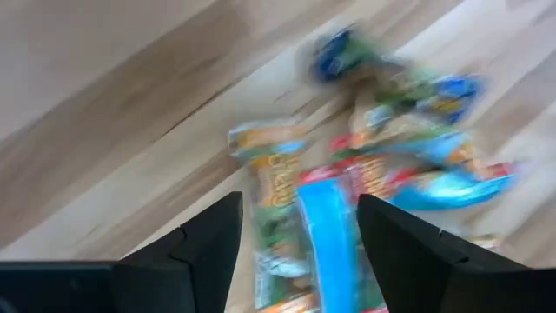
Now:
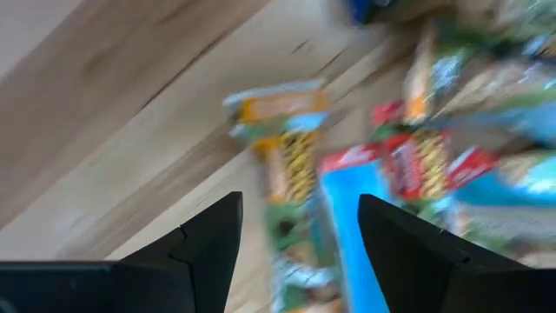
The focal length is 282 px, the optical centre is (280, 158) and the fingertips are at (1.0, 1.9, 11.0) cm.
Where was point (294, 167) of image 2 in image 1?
[279, 179]
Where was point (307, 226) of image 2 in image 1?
[287, 225]
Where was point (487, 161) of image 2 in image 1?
[406, 176]
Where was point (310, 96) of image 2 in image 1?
[289, 130]
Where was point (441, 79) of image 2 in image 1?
[372, 121]
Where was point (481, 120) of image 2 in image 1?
[399, 148]
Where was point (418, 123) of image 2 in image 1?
[360, 149]
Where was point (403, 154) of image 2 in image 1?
[352, 171]
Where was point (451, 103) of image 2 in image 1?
[379, 136]
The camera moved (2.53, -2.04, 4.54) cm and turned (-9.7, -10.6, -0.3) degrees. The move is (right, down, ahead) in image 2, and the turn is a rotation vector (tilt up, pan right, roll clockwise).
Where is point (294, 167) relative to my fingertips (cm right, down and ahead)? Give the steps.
Same point in image 1: (279, 179)
Lens distortion: small
Without the rotation = (279, 179) rotated by (9.7, 10.6, 0.3) degrees = (332, 131)
Shift in x = 332 - 294 = 38 px
Pixels from centre = 332 - 280 = 52 px
Depth = (focal length × move right - pixels from centre × move ahead) / shift = (282 × 2.53 - 52 × 4.54) / 38 = (713.46 - 236.08) / 38 = 477.38 / 38 = 12.6 cm
Right of the camera = (x - centre x) × depth / focal length = (294 - 280) × 12.6 / 282 = 0.6 cm
Down from the camera = (y - centre y) × depth / focal length = (167 - 158) × 12.6 / 282 = 0.4 cm
From the fingertips = (right, down, depth) - fingertips = (0.6, 0.4, 12.6) - (1.0, 1.9, 11.0) = (-0.4, -1.5, 1.6) cm
If I closed now, would that point be between the fingertips? no
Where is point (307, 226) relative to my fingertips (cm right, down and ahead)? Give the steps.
Same point in image 1: (287, 225)
Lens distortion: small
Without the rotation = (287, 225) rotated by (9.7, 10.6, 0.3) degrees = (339, 177)
Shift in y = 177 - 226 = -49 px
Pixels from centre = 177 - 158 = 19 px
Depth = (focal length × move down - pixels from centre × move ahead) / shift = (282 × (-2.04) - 19 × 4.54) / (-49) = (-575.28 - 86.26) / (-49) = -661.54 / (-49) = 13.5 cm
Right of the camera = (x - centre x) × depth / focal length = (307 - 280) × 13.5 / 282 = 1.3 cm
Down from the camera = (y - centre y) × depth / focal length = (226 - 158) × 13.5 / 282 = 3.3 cm
From the fingertips = (right, down, depth) - fingertips = (1.3, 3.3, 13.5) - (1.0, 1.9, 11.0) = (0.3, 1.4, 2.5) cm
If I closed now, would that point be between the fingertips? no
